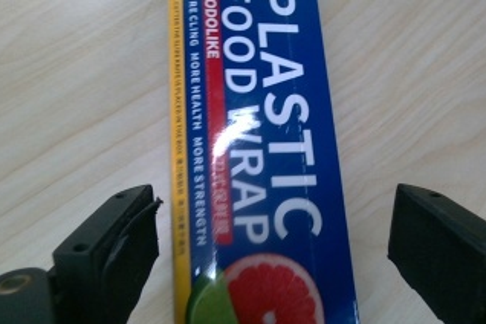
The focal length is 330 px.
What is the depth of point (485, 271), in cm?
6.4
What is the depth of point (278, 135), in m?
0.125
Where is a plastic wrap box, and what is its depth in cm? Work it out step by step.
Location: (265, 176)
Edge pixels: (172, 185), (340, 181)
Size in the image = sqrt((340 - 172)^2 + (185 - 181)^2) = 168 px
Real size: about 6.2 cm
Depth = focal length * real size / size in the image = 330 * 6.2 / 168 = 12.2 cm
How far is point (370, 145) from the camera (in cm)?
16.2
